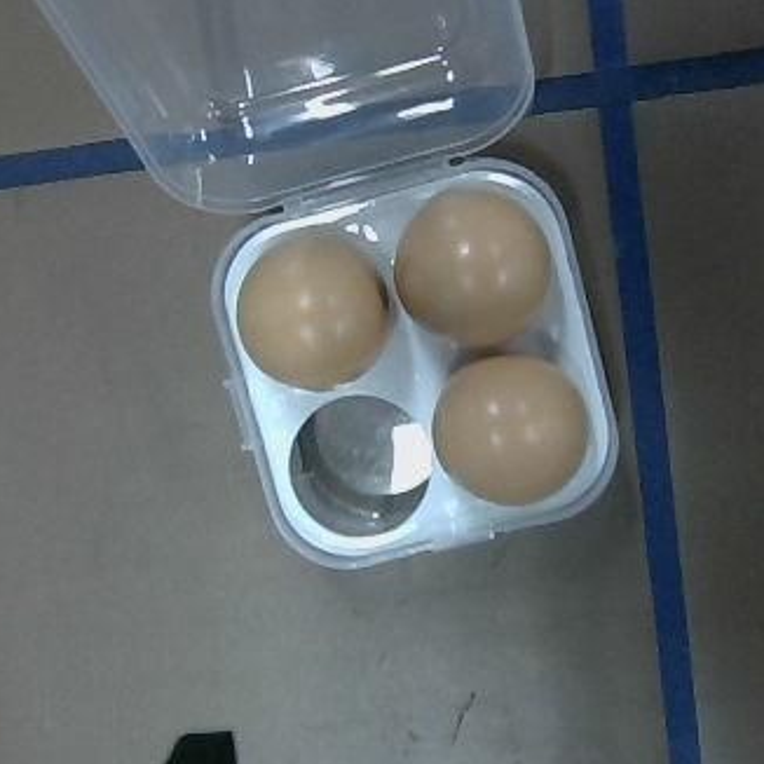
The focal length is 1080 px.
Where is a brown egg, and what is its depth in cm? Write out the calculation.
Pixel: (509, 418)
Edges: (434, 431), (589, 431)
Size in the image = 589 − 434 = 155 px
Actual size ≈ 4.1 cm
Distance = focal length × actual size / size in the image = 1080 × 4.1 / 155 = 28.6 cm
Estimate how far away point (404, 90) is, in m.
0.320
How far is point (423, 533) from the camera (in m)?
0.308
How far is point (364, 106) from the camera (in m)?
0.322
